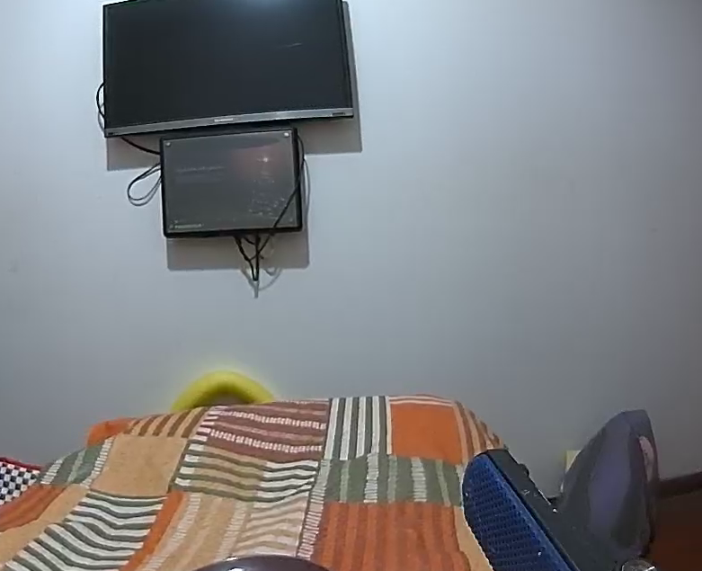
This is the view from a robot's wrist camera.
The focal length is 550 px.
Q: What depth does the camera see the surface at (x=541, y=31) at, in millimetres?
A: 1582
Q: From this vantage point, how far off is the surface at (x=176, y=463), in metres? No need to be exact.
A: 0.75
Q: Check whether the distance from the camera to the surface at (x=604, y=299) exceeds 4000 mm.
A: no
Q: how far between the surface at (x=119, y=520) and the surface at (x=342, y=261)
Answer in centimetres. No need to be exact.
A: 107
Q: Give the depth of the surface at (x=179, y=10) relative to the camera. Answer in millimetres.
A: 1447
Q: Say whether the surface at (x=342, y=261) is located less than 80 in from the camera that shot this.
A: yes
